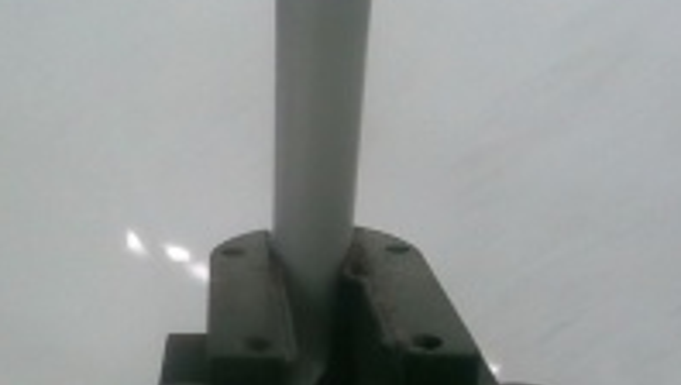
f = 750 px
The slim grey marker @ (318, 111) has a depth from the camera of 8.8 cm.
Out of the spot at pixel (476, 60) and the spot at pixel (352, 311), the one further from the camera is the spot at pixel (476, 60).
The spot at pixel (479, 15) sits 25.2 cm from the camera.
